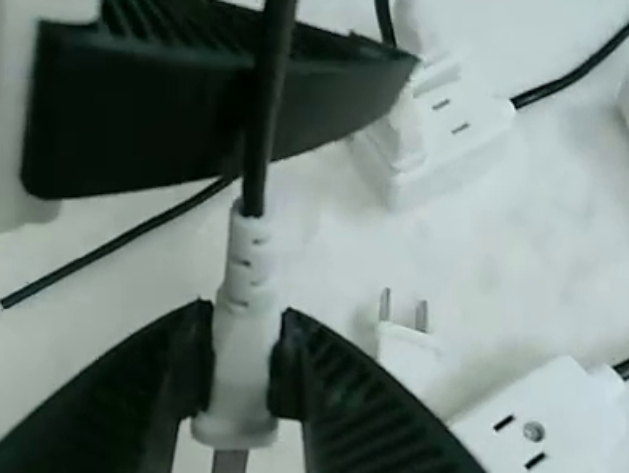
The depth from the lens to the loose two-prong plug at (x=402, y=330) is 23.0 cm.
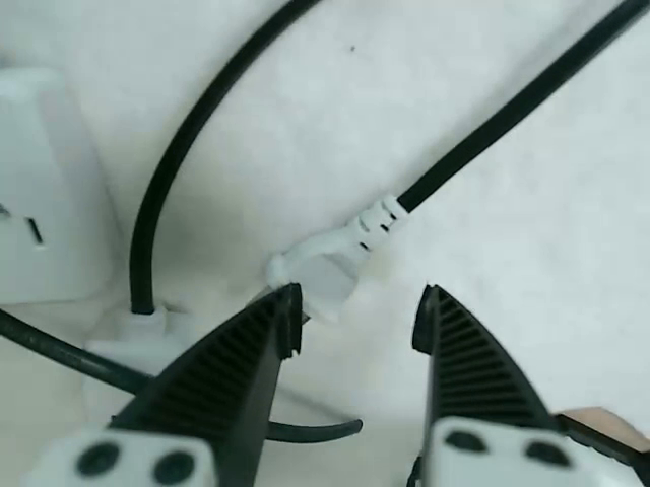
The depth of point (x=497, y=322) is 15.2 cm.
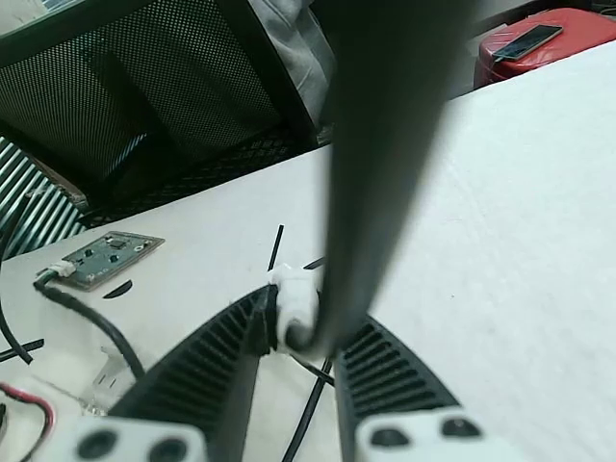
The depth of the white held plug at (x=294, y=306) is 12.3 cm.
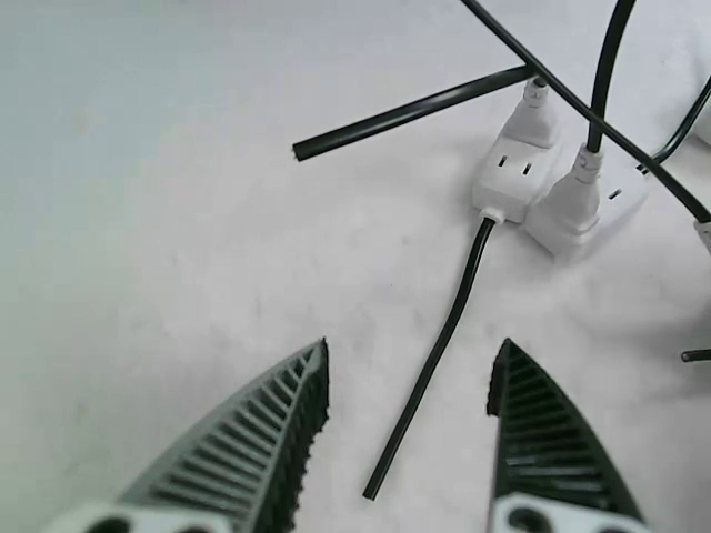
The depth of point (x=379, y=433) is 20.7 cm.
